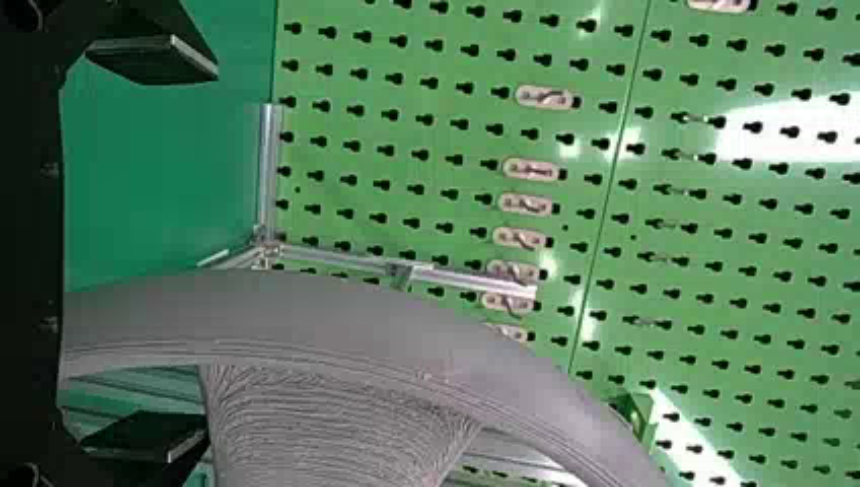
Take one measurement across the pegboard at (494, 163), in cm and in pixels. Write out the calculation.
Physical size ≈ 47.1 cm
Edge pixels: (286, 119), (607, 187)
Size in the image = √((607 - 286)² + (187 - 119)²) = 328 px
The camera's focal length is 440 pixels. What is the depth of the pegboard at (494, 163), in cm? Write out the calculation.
Depth = focal length · physical size / size in the image = 440 · 47.1 / 328 = 63.2 cm
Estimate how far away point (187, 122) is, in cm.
46.0
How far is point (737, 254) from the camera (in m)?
0.630
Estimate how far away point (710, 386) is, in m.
0.672
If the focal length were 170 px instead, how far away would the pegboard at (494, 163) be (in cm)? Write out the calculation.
Depth = focal length · physical size / size in the image = 170 · 47.1 / 328 = 24.4 cm
